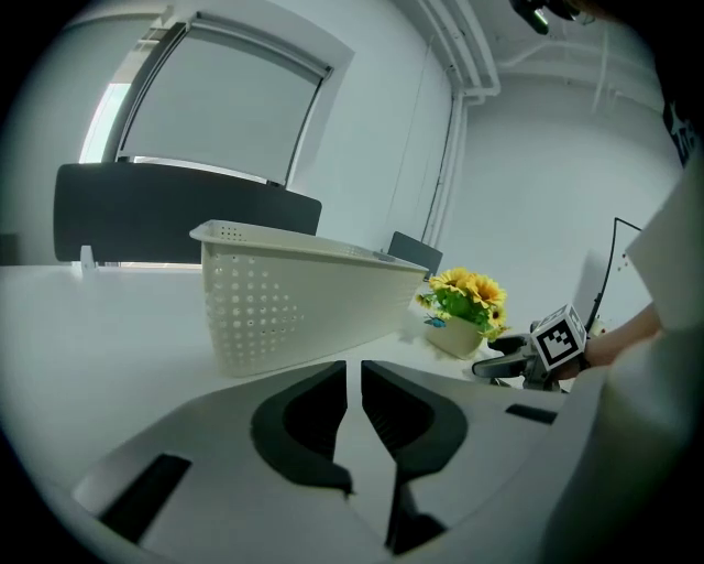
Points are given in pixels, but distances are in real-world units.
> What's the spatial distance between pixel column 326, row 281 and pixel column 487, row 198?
1698 mm.
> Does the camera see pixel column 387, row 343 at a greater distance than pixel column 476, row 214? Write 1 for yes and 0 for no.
0
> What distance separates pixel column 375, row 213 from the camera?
818 mm.
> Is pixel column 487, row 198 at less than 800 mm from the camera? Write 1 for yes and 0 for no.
0
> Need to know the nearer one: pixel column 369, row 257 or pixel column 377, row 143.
Pixel column 369, row 257.
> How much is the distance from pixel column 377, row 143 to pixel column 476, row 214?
1109 mm.
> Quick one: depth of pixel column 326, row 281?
161 mm.
